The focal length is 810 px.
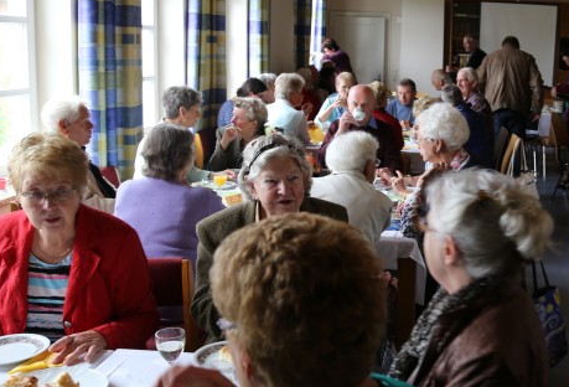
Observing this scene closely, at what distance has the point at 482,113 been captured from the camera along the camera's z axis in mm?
7136

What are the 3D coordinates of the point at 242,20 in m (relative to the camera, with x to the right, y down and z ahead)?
(-0.45, -1.87, 8.87)

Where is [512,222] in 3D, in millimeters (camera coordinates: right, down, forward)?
(520, 66, 1825)

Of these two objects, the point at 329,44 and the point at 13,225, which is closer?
the point at 13,225

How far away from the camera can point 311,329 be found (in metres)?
1.15

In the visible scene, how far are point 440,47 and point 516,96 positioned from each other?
501 cm

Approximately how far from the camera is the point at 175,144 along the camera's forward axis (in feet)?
11.8

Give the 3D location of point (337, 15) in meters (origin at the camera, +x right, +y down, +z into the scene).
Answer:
(0.97, -3.23, 14.82)

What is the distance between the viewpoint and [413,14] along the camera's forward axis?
14240 millimetres

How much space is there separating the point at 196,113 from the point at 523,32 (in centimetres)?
1033

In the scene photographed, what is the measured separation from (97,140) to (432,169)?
6.58ft

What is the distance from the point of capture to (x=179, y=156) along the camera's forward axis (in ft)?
11.8

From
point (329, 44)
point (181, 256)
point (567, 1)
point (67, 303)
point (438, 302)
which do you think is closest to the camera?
point (438, 302)

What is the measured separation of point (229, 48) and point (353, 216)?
5.73m

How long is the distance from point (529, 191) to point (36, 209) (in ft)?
4.84

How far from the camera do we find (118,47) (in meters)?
5.05

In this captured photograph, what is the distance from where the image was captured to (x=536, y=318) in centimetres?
177

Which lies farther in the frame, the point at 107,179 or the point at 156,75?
the point at 156,75

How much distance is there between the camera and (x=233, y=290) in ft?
3.93

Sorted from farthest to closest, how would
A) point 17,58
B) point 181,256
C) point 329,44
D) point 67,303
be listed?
point 329,44
point 17,58
point 181,256
point 67,303

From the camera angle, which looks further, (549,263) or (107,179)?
(549,263)

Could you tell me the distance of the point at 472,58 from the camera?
12484 mm

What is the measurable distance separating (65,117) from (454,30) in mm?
11410
